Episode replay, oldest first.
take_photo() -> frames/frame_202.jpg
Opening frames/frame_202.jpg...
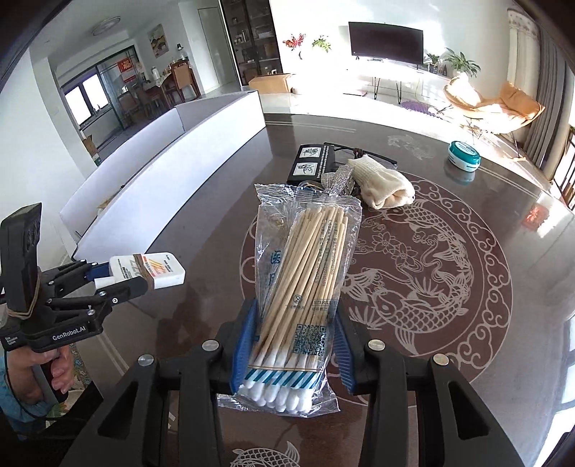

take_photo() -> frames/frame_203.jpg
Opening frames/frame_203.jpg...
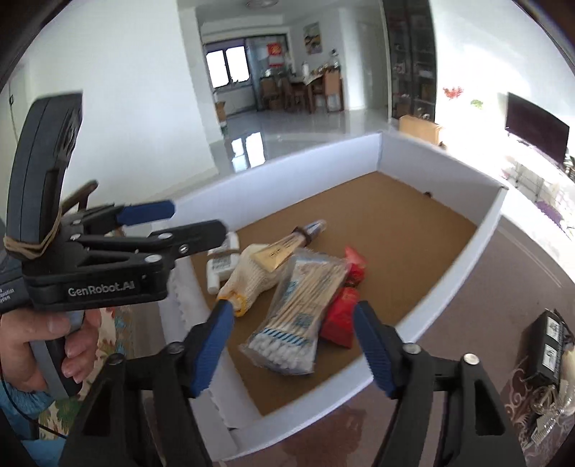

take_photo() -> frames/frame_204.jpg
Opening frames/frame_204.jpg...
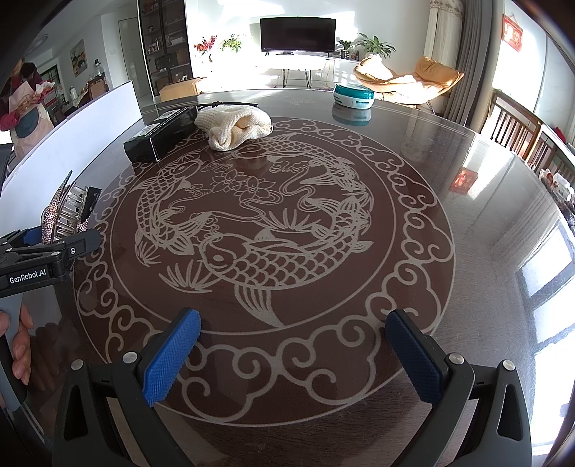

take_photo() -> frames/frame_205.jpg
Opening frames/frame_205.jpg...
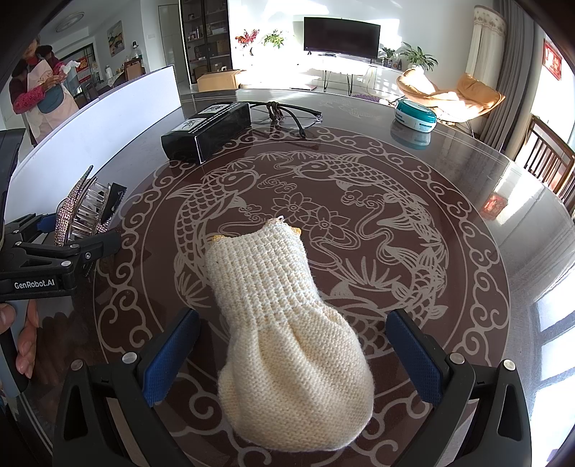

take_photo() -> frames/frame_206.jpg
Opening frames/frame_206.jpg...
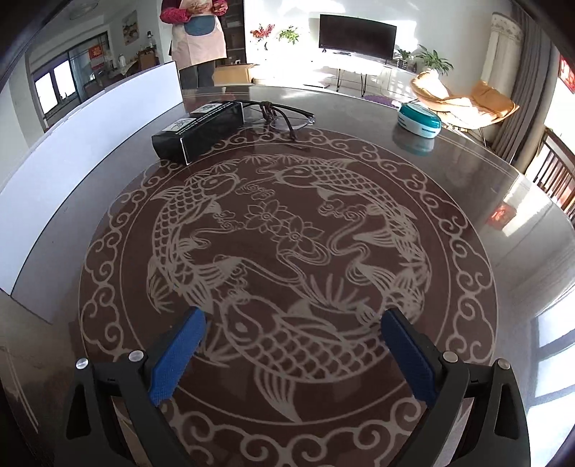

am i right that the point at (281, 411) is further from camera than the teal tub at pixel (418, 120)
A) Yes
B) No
B) No
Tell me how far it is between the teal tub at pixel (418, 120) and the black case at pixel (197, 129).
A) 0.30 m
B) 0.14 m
A) 0.30 m
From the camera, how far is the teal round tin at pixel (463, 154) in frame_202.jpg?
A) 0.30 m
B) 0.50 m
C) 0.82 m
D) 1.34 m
A) 0.30 m
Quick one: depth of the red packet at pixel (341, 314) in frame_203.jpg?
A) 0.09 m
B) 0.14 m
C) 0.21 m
C) 0.21 m
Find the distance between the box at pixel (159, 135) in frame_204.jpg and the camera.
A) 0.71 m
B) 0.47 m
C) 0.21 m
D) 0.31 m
C) 0.21 m
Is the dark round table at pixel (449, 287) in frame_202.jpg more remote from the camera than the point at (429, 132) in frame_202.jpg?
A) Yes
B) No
B) No
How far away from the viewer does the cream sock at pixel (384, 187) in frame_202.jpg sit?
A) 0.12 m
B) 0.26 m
B) 0.26 m
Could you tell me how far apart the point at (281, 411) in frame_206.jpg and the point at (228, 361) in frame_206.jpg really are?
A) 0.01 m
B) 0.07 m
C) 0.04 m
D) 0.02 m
C) 0.04 m
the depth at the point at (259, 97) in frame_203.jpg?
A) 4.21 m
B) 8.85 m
A) 4.21 m
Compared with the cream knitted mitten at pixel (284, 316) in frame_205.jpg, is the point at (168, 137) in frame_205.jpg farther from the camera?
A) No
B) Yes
B) Yes
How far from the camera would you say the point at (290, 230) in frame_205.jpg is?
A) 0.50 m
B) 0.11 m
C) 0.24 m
B) 0.11 m
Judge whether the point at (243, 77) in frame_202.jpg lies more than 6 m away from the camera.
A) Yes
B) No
B) No
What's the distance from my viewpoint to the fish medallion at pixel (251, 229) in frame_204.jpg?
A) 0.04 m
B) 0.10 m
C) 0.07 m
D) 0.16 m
D) 0.16 m
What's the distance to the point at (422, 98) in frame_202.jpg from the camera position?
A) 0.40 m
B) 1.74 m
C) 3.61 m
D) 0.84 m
B) 1.74 m
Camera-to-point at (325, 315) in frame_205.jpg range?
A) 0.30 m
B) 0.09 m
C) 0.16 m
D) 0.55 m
B) 0.09 m
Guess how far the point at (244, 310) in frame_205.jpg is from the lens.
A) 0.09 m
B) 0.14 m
A) 0.09 m
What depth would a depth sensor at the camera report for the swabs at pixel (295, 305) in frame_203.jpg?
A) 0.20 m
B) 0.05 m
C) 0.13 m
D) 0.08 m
A) 0.20 m
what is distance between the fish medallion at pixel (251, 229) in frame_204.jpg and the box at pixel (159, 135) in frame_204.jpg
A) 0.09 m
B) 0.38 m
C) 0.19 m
C) 0.19 m
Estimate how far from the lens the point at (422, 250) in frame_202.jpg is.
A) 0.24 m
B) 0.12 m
A) 0.24 m
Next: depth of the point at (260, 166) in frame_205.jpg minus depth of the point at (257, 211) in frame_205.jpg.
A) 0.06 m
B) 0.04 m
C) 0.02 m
B) 0.04 m
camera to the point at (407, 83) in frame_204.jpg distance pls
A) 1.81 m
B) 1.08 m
B) 1.08 m
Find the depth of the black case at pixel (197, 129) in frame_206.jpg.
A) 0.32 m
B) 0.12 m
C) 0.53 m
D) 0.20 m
D) 0.20 m
